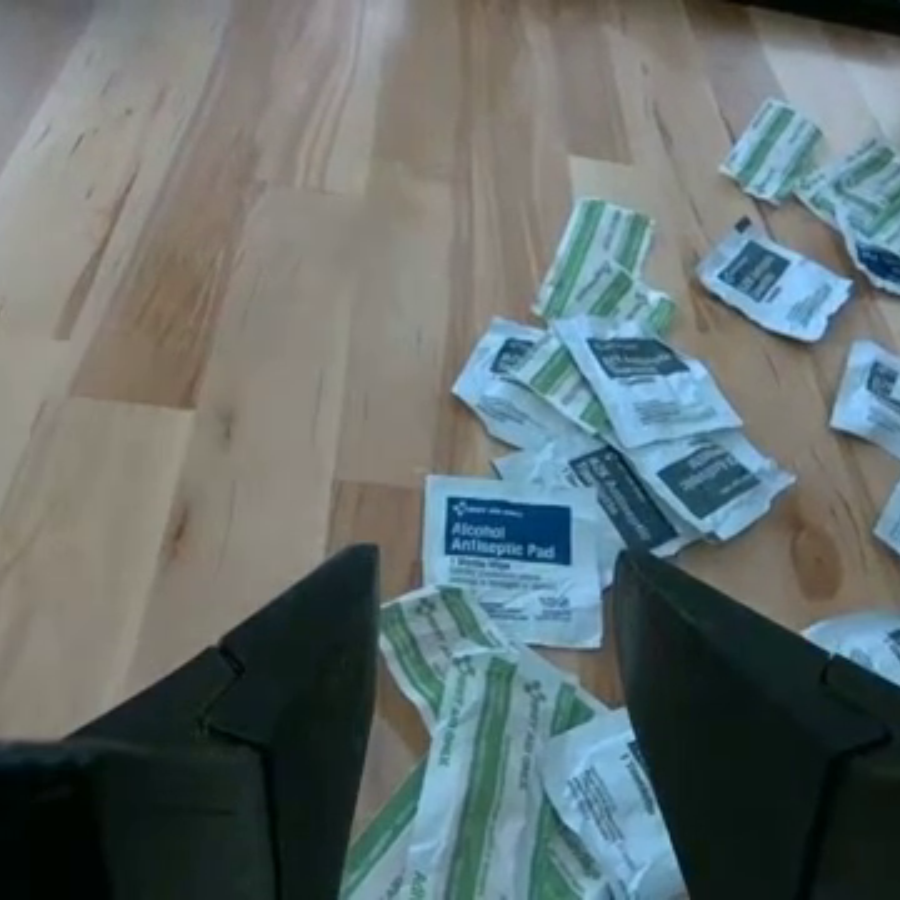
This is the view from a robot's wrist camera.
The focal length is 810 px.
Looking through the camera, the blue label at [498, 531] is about 23.9 centimeters away.
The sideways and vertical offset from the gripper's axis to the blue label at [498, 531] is 0.8 centimeters right and 4.7 centimeters down.
